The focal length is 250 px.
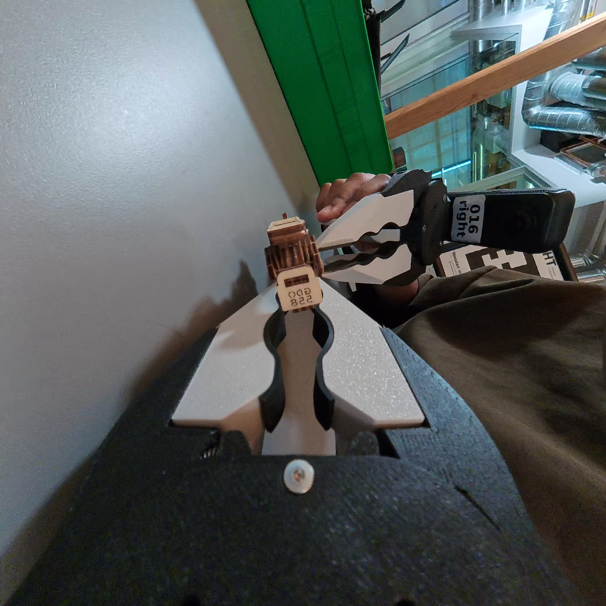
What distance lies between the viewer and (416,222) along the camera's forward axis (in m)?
0.215

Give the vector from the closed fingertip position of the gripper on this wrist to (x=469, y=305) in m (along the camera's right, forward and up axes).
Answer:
(0.219, 0.183, -0.018)

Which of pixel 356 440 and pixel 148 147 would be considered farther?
pixel 148 147

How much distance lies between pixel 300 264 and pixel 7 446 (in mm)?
95

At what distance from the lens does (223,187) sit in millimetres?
158

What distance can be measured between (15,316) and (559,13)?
440.8cm

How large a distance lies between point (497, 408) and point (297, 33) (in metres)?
0.426

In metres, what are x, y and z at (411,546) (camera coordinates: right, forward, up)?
(0.018, 0.042, -0.040)

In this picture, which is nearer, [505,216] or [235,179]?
[235,179]

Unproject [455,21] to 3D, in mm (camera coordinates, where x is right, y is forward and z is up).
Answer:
(2791, 4640, 5135)

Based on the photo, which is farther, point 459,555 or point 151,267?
point 151,267

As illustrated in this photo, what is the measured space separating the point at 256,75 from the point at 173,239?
0.740 feet

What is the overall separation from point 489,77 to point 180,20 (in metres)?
2.926

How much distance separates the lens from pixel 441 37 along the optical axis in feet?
15.544

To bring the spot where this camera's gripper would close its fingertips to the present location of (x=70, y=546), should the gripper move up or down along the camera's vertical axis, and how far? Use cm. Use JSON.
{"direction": "down", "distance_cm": 5.7}

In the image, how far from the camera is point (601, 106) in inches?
87.72

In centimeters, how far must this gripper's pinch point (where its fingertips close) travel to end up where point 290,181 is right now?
16.4

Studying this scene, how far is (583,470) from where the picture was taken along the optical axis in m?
0.190

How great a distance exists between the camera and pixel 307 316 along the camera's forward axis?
239 millimetres

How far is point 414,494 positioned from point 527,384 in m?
0.291

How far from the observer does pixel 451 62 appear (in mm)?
4674

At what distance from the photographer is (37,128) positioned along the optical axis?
7.7 centimetres

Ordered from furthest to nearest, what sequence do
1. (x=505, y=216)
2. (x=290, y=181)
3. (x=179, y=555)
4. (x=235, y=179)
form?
1. (x=290, y=181)
2. (x=505, y=216)
3. (x=235, y=179)
4. (x=179, y=555)

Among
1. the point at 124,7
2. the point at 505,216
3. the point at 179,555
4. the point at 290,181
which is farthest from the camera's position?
the point at 290,181

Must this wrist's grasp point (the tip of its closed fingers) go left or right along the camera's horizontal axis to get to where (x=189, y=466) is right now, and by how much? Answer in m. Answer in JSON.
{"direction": "left", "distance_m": 0.023}

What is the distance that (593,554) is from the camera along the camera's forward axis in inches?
6.44

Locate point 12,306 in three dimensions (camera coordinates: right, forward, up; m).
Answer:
(-0.074, 0.065, -0.001)
